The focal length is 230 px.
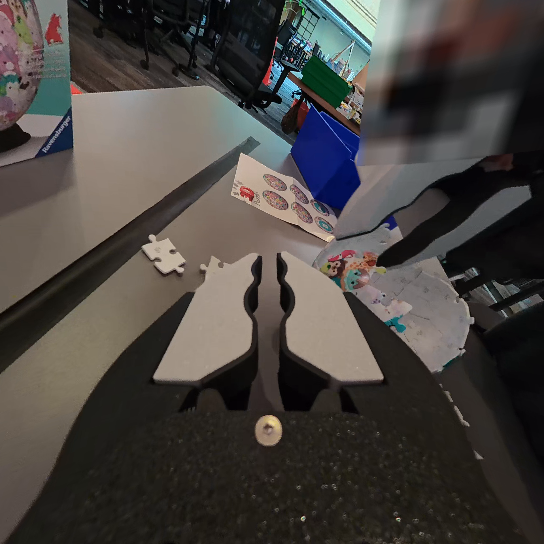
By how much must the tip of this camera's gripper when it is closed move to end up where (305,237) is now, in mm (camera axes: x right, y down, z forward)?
(50, -42, 196)

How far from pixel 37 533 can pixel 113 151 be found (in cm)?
29.2

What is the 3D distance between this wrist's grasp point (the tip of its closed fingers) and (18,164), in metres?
0.211

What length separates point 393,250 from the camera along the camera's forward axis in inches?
6.19

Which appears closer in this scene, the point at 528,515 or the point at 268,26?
the point at 528,515

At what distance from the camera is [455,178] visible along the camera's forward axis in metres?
0.146

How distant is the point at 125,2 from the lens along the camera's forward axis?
2.163 metres

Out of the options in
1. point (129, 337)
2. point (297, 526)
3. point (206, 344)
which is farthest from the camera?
point (129, 337)

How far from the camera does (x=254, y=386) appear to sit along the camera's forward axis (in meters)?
0.166

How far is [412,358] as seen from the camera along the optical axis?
0.068 m

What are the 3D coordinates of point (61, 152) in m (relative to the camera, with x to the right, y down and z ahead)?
(-0.189, -0.107, 0.205)

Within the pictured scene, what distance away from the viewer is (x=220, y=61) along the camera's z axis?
1.826 metres

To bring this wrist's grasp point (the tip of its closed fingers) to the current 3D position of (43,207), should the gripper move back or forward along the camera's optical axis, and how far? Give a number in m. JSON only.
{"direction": "forward", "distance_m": 0.023}

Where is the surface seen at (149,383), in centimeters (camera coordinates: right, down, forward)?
(-3.3, 3.0, 6.2)

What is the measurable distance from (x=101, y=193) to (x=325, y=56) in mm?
6633

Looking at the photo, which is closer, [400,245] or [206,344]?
[206,344]

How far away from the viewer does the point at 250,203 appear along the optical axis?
318mm

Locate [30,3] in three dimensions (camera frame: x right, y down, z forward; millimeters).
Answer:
(-142, -157, 134)

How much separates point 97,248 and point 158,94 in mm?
350

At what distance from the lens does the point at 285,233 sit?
0.316 meters

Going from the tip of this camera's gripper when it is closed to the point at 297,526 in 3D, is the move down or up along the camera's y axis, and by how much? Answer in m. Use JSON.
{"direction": "down", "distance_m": 0.051}

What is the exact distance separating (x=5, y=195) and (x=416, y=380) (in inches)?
10.11

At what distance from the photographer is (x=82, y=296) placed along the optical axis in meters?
0.145

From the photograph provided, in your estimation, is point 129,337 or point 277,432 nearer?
point 277,432

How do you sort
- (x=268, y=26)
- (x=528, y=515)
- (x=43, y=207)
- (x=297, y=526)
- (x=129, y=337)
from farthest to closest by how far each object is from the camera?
(x=268, y=26)
(x=528, y=515)
(x=43, y=207)
(x=129, y=337)
(x=297, y=526)

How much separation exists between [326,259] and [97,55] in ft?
8.852

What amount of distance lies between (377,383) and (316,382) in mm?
17
